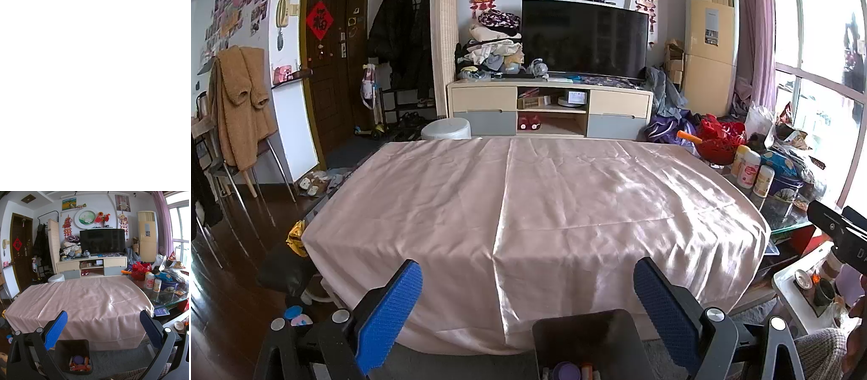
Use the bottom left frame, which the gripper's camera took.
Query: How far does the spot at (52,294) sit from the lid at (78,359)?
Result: Approx. 48.8 cm.
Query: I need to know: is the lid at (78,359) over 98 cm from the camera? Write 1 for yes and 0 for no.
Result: 0
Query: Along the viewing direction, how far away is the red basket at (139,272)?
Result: Approx. 62.6 cm.
